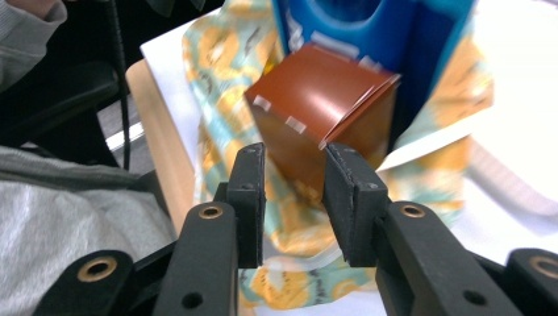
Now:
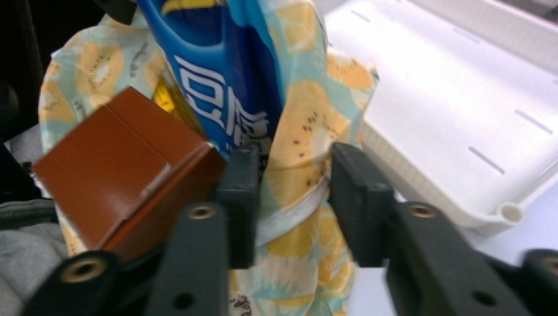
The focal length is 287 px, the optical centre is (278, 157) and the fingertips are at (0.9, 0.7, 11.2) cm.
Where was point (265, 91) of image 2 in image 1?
[409, 56]
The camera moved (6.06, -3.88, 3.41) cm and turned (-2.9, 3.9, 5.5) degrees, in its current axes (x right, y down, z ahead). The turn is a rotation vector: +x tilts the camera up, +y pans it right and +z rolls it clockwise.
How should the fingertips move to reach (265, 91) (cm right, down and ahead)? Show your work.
Match in image 1: (409, 56)
Lens distortion: small
With the camera's turn undone = (409, 56) rotated by (2.9, -3.9, -5.5) degrees = (378, 31)
Shift in x = 378 - 265 = 113 px
Pixels from centre = 378 - 278 = 100 px
Depth = (focal length * move right - pixels from centre * move ahead) / shift = (287 * 6.06 - 100 * 3.41) / 113 = (1739.22 - 341) / 113 = 1398.22 / 113 = 12.4 cm
Right of the camera = (x - centre x) * depth / focal length = (265 - 278) * 12.4 / 287 = -0.6 cm
Down from the camera = (y - centre y) * depth / focal length = (91 - 157) * 12.4 / 287 = -2.9 cm
From the fingertips = (right, down, depth) - fingertips = (-0.6, -2.9, 12.4) - (0.9, 0.7, 11.2) = (-1.5, -3.6, 1.2) cm
Would closing now pinch that exact spot? no
